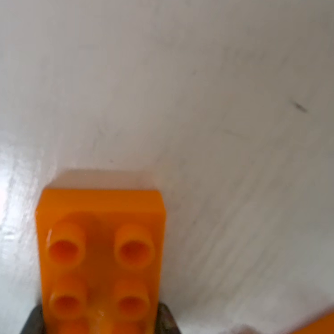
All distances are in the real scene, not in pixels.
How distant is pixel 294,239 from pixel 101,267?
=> 6.3 cm
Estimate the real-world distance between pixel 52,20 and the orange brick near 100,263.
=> 5.8 cm
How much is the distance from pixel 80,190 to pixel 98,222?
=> 1.0 cm
